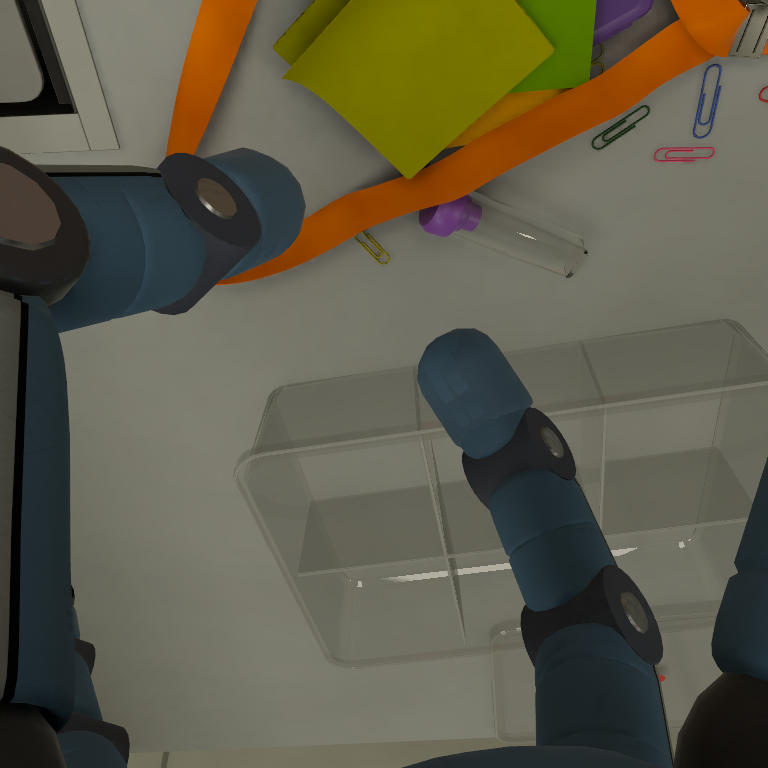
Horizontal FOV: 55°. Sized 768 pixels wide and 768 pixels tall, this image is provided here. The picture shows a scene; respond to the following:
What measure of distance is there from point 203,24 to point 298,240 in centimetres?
10.1

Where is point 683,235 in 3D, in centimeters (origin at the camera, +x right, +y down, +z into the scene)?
(14.9, -7.4, 36.3)

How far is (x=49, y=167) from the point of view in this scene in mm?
79

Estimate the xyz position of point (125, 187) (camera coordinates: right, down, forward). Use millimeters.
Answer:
(-30, -23, 85)

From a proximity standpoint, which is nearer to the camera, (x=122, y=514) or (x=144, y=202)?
(x=144, y=202)

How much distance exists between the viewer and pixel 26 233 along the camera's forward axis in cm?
6.8

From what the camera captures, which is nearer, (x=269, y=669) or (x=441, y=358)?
(x=441, y=358)

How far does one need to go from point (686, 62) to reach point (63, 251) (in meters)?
0.29

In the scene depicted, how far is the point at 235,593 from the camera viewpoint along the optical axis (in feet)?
1.91

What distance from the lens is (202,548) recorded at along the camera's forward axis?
0.54 meters

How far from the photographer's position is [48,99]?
32.6 centimetres

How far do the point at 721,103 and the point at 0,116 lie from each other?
0.31 m

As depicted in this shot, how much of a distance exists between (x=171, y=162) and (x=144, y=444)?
15.27 inches

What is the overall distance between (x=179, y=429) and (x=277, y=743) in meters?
0.50

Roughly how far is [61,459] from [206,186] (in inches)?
1.98

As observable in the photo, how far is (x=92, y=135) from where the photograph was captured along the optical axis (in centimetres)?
31.8

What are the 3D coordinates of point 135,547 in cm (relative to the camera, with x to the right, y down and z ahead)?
(-18.1, 11.9, 53.4)

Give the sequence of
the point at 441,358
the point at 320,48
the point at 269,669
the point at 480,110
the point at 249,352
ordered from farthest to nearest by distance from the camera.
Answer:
the point at 269,669
the point at 249,352
the point at 480,110
the point at 320,48
the point at 441,358

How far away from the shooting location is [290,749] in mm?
1564

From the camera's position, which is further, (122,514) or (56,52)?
(122,514)

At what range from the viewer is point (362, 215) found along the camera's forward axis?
34.1 cm

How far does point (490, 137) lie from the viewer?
306 millimetres

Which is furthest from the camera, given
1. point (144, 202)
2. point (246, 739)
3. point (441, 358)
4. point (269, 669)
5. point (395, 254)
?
point (246, 739)
